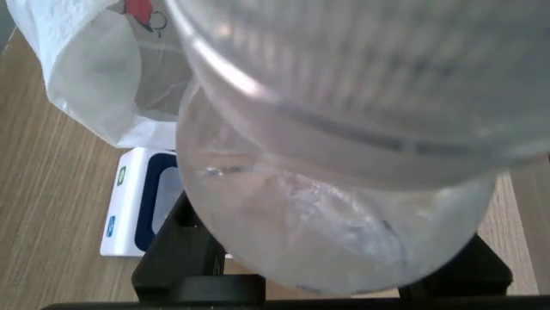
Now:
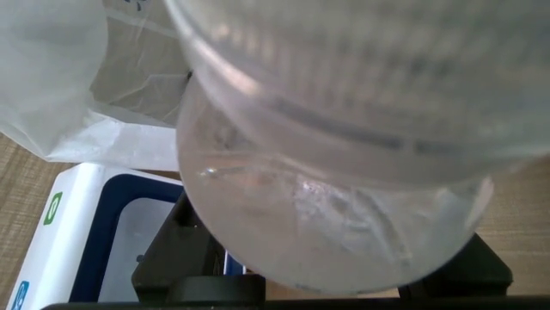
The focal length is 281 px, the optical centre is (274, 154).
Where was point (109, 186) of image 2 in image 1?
[151, 161]
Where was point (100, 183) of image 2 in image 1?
[147, 159]
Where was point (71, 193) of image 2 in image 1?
[131, 166]
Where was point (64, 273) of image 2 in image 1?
[132, 211]
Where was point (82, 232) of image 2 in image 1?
[139, 188]
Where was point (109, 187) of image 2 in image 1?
[152, 161]
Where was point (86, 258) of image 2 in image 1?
[143, 204]
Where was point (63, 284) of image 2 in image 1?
[132, 217]
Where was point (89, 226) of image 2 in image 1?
[143, 185]
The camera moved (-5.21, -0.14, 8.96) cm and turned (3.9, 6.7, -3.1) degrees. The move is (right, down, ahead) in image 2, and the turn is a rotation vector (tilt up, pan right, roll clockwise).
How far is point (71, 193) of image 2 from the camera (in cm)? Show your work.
In image 1: (131, 166)
Lens distortion: small
Corrected for the turn = (131, 166) rotated by (-3.9, -6.7, 3.1) degrees = (85, 178)
Parallax in y = 178 - 193 = -15 px
Pixels from centre = 178 - 154 = 24 px
Depth = (focal length · move down - pixels from centre · move ahead) / parallax = (281 · (-0.14) - 24 · 8.96) / (-15) = (-39.34 - 215.04) / (-15) = -254.38 / (-15) = 17.0 cm
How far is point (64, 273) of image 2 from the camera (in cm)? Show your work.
In image 1: (132, 211)
Lens distortion: small
Corrected for the turn = (132, 211) rotated by (-3.9, -6.7, 3.1) degrees = (81, 227)
Parallax in y = 227 - 273 = -46 px
Pixels from centre = 227 - 154 = 73 px
Depth = (focal length · move down - pixels from centre · move ahead) / parallax = (281 · (-0.14) - 73 · 8.96) / (-46) = (-39.34 - 654.08) / (-46) = -693.42 / (-46) = 15.1 cm
